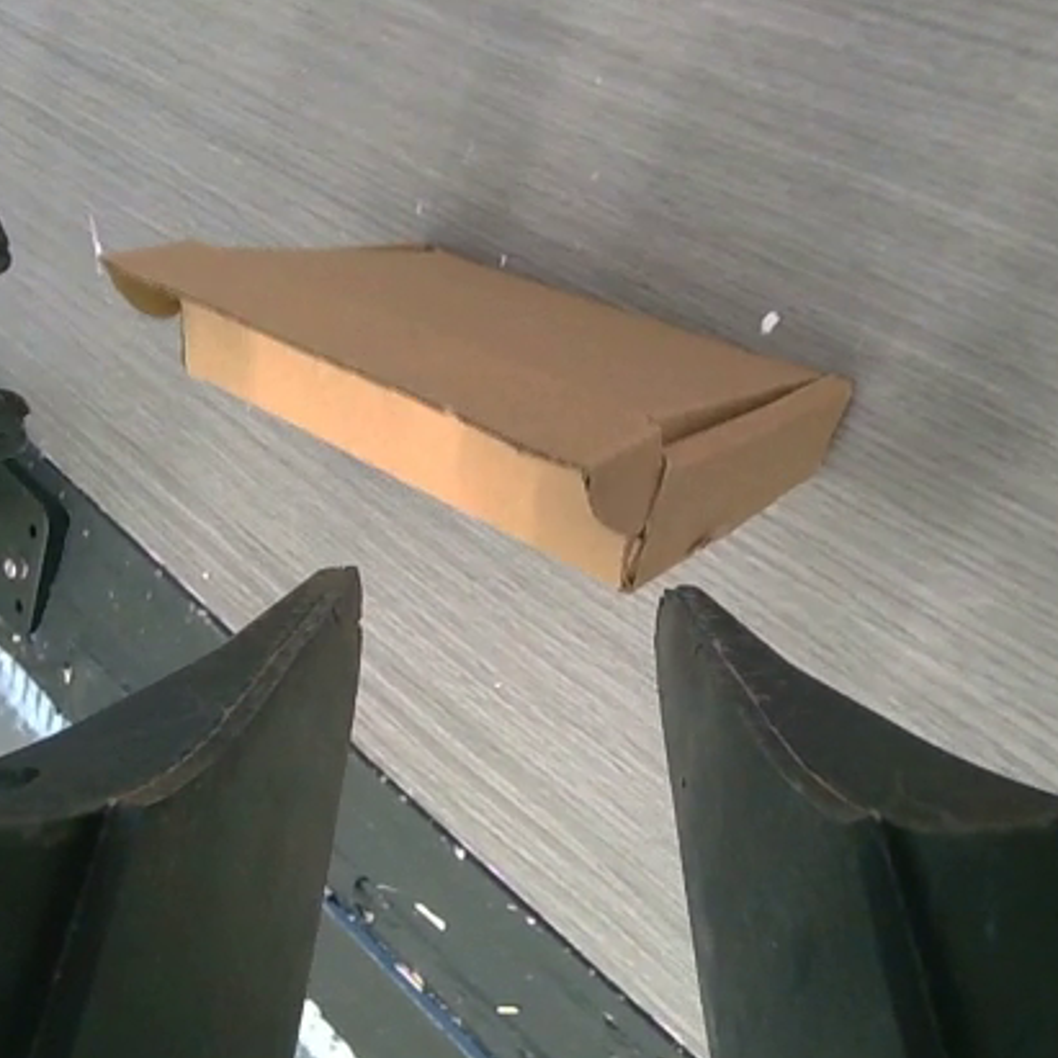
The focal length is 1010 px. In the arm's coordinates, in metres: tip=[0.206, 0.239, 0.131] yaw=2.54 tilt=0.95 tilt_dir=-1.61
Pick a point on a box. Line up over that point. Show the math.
Box: at (613, 438)
Going straight down, the gripper lands at: (613, 566)
Gap right in the image: about 0.002 m
Gap up in the image: about 0.022 m
Image right, in the arm's axes = (cos(yaw), sin(yaw)) = (cos(2.54), sin(2.54)) = (-0.824, 0.566)
Image up, in the arm's axes = (-sin(yaw), cos(yaw)) = (-0.566, -0.824)
Move = gap right * image right + gap up * image up = 0.002 * (-0.824, 0.566) + 0.022 * (-0.566, -0.824) = (-0.014, -0.017) m
Goal = tip + move = (0.206, 0.239) + (-0.014, -0.017) = (0.192, 0.222) m
Distance to move = sqrt((-0.014)^2 + (-0.017)^2) = 0.022 m
Lined up to begin with (within 0.02 m)? 0.022 >= 0.02, so no
